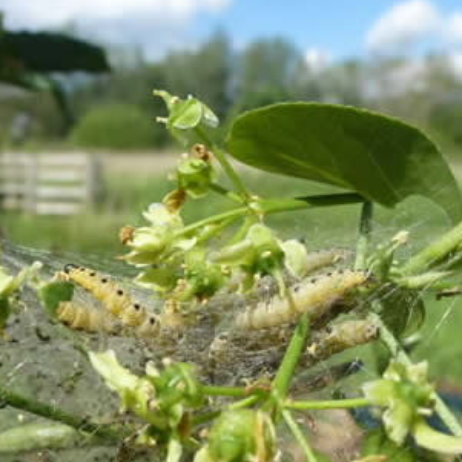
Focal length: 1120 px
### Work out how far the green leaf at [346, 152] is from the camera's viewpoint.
17.6 centimetres.

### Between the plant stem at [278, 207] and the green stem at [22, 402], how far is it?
4.9 centimetres.

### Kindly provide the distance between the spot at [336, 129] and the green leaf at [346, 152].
0.5 centimetres.

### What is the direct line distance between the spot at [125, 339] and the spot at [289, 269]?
2.8 centimetres.

